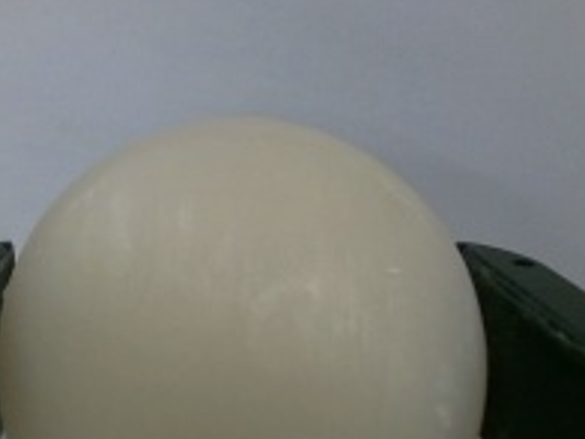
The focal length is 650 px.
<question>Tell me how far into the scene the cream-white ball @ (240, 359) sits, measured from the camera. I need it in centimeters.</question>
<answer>Looks like 6.8 centimeters.</answer>
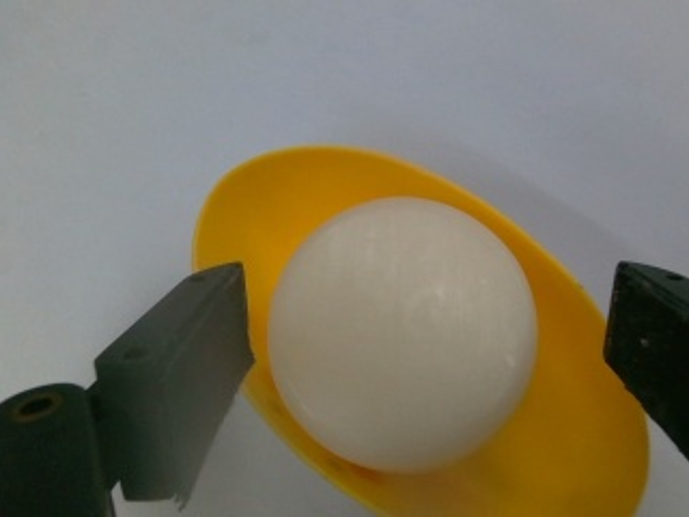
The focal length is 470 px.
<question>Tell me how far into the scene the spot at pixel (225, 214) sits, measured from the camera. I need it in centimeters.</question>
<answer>Looks like 13.7 centimeters.</answer>
